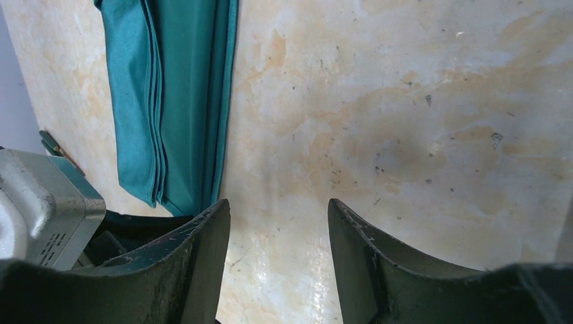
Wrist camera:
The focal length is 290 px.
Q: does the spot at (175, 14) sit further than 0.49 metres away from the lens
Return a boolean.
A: false
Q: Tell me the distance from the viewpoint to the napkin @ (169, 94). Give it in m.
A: 0.249 metres
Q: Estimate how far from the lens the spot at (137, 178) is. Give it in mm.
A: 319 millimetres
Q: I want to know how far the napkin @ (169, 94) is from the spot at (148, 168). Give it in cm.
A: 9.7 centimetres
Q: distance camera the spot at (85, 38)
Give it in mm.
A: 338 millimetres
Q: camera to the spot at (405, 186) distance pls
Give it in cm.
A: 14.2 centimetres
